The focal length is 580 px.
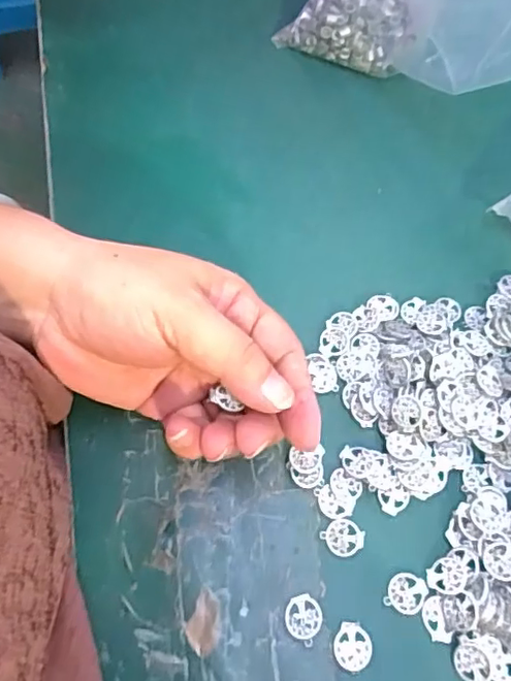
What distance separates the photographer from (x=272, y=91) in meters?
0.376

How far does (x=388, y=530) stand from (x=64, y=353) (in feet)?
0.518

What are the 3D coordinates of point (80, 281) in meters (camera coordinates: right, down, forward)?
(-0.066, -0.023, 0.220)

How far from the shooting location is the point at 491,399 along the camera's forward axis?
274 millimetres

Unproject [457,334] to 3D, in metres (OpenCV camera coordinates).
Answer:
(0.104, -0.003, 0.293)

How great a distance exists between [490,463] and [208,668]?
14.8 centimetres

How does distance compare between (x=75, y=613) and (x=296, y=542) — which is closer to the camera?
(x=75, y=613)

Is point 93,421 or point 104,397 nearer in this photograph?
point 104,397

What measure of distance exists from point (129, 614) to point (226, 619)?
39mm

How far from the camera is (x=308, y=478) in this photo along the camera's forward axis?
0.269 meters

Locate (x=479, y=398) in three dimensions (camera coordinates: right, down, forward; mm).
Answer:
(107, 27, 274)

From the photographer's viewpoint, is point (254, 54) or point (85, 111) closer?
point (85, 111)

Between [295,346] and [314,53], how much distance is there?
0.240m

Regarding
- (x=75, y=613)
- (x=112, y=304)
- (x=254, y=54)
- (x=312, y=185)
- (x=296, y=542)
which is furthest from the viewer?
(x=254, y=54)

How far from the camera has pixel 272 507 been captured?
266 mm

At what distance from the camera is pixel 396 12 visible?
1.182ft

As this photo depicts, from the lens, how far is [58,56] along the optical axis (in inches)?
14.26

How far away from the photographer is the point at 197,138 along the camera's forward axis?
0.357 metres

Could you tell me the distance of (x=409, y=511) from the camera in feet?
0.872

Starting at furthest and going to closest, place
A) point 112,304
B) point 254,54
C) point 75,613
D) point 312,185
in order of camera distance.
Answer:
1. point 254,54
2. point 312,185
3. point 75,613
4. point 112,304

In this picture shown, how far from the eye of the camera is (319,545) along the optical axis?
26.1 cm

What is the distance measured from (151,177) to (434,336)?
18.8cm
